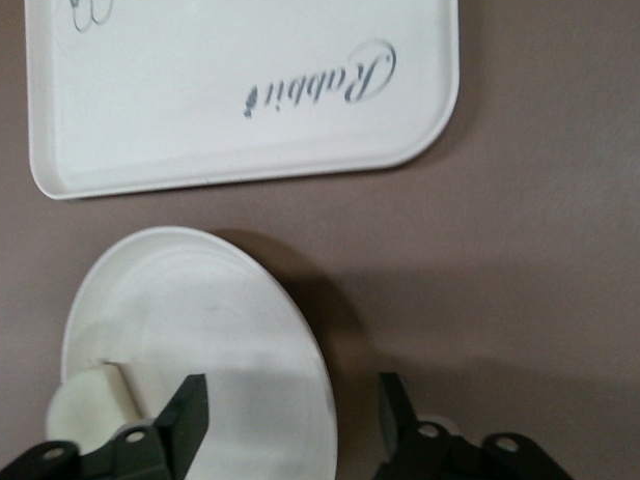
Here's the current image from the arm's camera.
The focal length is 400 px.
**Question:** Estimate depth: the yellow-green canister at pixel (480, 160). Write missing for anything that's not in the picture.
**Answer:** missing

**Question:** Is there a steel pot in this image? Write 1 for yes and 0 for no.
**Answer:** 0

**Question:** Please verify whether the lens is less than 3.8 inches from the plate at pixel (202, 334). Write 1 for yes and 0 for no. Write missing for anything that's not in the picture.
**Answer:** 0

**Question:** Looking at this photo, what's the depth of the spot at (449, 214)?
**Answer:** 7.1 inches, roughly.

